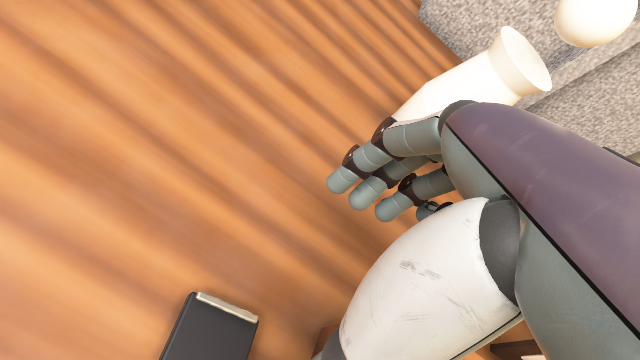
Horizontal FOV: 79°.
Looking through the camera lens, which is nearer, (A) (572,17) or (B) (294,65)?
(A) (572,17)

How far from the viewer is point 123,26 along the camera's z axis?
0.308 meters

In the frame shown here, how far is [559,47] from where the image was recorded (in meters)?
0.578

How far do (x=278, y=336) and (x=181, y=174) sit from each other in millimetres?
135

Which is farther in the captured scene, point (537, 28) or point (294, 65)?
point (537, 28)

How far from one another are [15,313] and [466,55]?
0.648m

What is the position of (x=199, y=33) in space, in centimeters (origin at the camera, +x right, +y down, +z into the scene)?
(-10.9, -13.2, 34.9)

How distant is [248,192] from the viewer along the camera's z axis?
0.307 metres

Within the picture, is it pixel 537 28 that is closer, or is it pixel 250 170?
pixel 250 170

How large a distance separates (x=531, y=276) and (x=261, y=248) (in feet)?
0.795

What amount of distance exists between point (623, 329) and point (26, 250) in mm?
260

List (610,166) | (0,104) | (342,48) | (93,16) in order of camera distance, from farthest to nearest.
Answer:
(342,48) > (93,16) > (0,104) > (610,166)

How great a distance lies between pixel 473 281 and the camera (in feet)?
0.252

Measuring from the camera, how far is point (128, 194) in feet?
0.840

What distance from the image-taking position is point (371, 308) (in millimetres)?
92

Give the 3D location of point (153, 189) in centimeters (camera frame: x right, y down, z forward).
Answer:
(-11.5, 0.7, 26.6)

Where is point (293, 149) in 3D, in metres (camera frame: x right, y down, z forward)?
(-0.024, -0.028, 0.353)

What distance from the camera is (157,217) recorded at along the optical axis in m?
0.260

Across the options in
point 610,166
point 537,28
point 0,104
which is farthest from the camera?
point 537,28

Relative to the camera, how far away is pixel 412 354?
87 mm

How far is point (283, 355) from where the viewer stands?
0.268 metres

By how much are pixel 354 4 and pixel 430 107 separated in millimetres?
221

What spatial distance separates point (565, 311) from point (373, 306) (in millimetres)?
41
